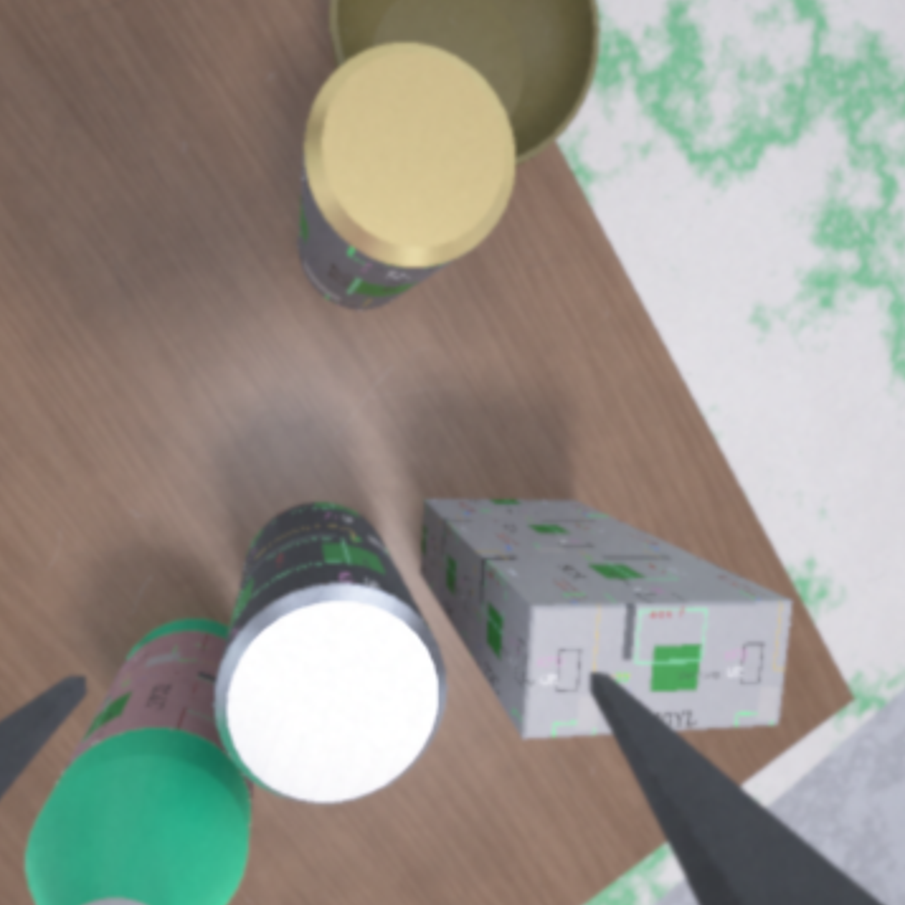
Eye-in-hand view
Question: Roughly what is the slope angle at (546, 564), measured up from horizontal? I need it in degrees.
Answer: about 90°

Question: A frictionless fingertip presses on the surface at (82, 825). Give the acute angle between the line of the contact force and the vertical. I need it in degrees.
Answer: about 59°

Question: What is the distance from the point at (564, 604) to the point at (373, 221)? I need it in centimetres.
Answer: about 11 cm

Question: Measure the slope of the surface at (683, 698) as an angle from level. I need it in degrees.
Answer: about 0°

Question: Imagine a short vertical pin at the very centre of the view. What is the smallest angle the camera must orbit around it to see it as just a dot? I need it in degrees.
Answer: about 16°

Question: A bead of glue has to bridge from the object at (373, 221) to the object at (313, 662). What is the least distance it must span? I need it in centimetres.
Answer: about 9 cm

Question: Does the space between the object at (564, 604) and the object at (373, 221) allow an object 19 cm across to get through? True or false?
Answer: false

